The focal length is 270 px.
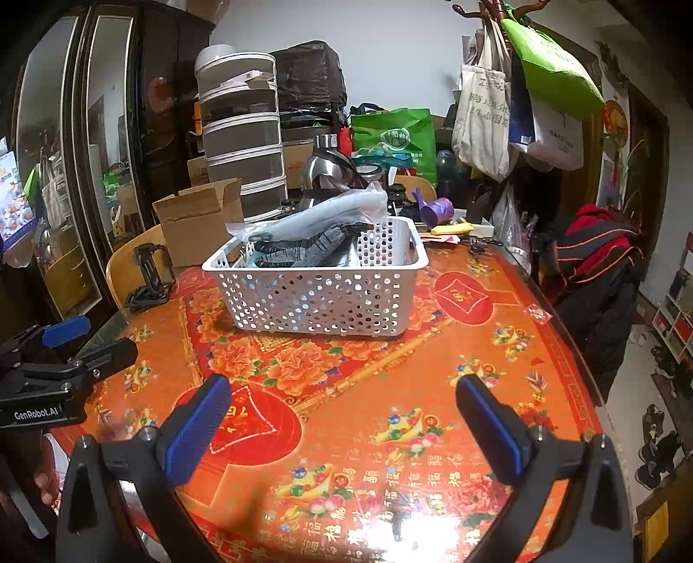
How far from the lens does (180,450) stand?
0.206 feet

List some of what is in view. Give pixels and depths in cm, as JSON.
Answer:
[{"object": "basket", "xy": [321, 299], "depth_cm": 34.7}]

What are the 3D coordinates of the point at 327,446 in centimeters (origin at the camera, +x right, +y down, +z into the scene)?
(-1.7, 16.3, 25.6)

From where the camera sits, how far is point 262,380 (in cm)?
33.5

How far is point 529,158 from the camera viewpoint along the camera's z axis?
76.5cm

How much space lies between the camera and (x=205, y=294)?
520 millimetres

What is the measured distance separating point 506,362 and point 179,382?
482 millimetres

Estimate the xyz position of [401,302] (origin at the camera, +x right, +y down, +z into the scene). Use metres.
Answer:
(0.075, 0.008, 0.342)

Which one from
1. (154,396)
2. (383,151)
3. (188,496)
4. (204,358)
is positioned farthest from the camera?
(383,151)

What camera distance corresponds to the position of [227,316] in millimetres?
456

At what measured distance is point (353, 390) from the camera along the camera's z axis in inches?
12.57

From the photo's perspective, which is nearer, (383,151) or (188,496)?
(188,496)

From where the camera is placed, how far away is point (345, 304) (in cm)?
34.9

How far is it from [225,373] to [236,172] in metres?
0.58

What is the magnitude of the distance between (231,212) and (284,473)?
0.61m

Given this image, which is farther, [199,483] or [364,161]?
[364,161]

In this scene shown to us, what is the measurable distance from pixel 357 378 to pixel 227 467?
199 millimetres

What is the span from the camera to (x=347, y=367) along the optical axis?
0.35 m
